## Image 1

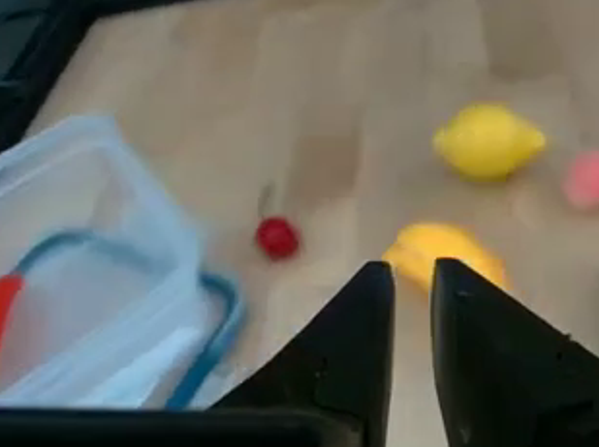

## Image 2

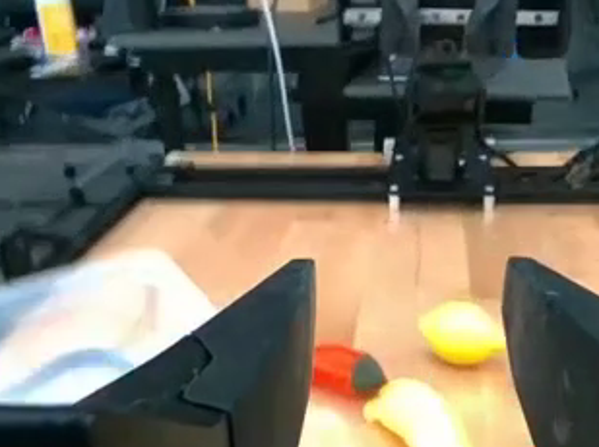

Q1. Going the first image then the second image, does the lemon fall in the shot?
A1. yes

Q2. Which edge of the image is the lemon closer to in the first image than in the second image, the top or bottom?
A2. top

